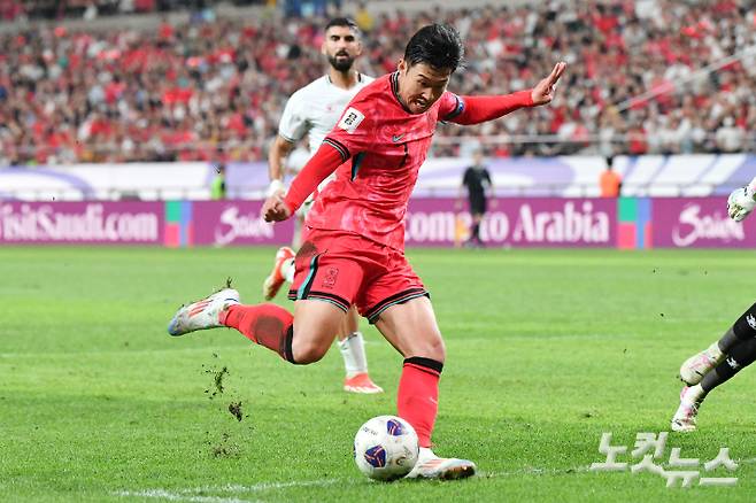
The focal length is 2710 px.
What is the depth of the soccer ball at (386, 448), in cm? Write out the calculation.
Edges: (385, 415), (385, 481)
Actual size: about 28.6 cm
Size in the image = 481 - 415 = 66 px
Distance = focal length * actual size / size in the image = 2710 * 28.6 / 66 = 1174.3 cm
